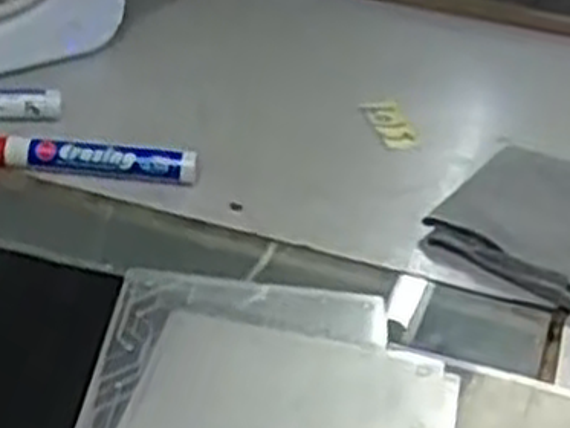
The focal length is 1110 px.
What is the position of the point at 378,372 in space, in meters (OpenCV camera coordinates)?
(0.036, 0.062, 0.444)

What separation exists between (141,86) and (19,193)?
147mm

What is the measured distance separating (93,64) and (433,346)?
0.316 m

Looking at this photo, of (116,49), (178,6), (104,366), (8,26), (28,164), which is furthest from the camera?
(178,6)

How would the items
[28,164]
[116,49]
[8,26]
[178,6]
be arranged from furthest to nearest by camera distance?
1. [178,6]
2. [116,49]
3. [8,26]
4. [28,164]

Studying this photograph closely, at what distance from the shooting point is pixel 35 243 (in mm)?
501

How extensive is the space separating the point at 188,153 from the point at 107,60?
166 millimetres

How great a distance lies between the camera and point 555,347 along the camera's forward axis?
493 mm

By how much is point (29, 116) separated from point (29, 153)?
55mm

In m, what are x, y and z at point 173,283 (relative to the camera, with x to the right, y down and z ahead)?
(-0.049, 0.030, 0.484)

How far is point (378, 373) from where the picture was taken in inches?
17.43

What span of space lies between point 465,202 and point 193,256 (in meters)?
0.135

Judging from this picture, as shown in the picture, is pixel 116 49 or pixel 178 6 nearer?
pixel 116 49

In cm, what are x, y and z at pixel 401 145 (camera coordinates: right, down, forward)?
(6.5, -3.8, 62.6)

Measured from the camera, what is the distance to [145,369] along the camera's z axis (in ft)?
1.409

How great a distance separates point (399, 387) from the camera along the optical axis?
0.438m

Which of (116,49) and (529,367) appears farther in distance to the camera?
(116,49)

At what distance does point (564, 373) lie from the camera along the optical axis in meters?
0.466

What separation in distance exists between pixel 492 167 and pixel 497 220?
57 mm

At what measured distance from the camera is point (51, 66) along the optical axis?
0.672m

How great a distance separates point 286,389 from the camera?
43.1 centimetres

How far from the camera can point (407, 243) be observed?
54.2 centimetres
